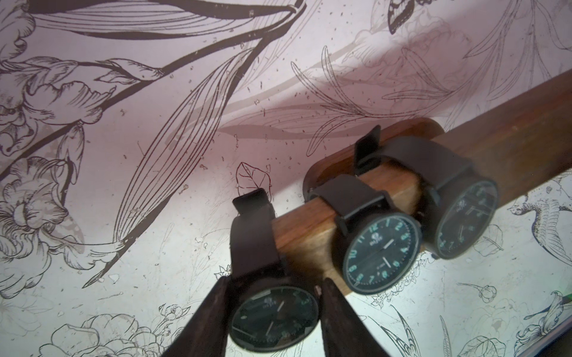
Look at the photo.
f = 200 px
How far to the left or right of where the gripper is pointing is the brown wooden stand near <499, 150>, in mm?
My estimate is 109 millimeters to the right.
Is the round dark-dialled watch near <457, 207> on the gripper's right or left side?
The answer is right.
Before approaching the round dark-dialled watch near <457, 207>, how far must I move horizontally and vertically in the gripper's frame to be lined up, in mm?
Move 79 millimeters to the right and 37 millimeters up.
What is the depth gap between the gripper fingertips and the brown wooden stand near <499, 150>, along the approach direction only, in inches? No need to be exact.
1 inch forward.
